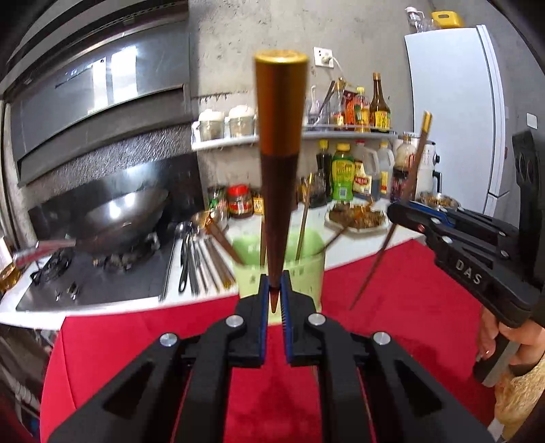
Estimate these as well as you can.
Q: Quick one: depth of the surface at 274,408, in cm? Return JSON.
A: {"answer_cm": 20.1}
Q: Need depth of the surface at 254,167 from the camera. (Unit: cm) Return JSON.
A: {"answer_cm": 75.1}
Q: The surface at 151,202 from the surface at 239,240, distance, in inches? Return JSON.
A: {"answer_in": 17.8}
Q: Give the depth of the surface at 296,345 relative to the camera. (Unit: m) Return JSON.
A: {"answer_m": 0.067}
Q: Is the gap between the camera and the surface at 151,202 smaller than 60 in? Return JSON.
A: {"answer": true}
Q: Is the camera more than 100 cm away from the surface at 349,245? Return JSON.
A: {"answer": false}
